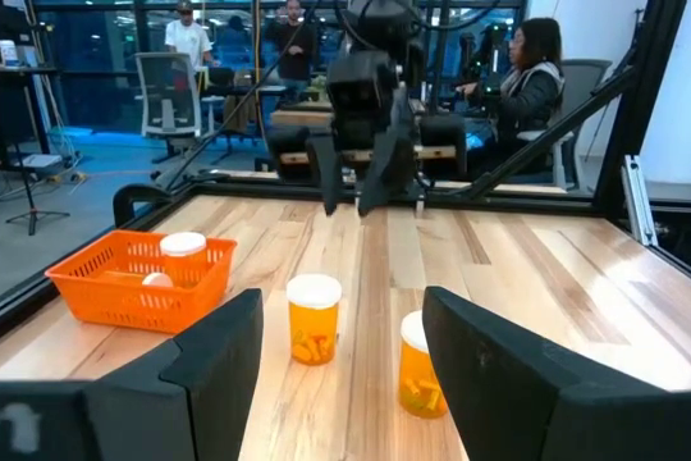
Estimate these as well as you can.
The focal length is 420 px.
- Gripper-frame vertical error to the round white cap located at [412, 331]? No need to be exact.
- down: 105mm
- In gripper-forward terms, how far away is the round white cap located at [412, 331] from the tips? No need to be exact.
- 151mm
- Forward gap along the gripper's pointing direction between gripper tips and the orange basket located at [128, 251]? No need to be exact.
- 334mm
- Please say if the round white cap located at [412, 331] is on the left or right of the tool.
- right
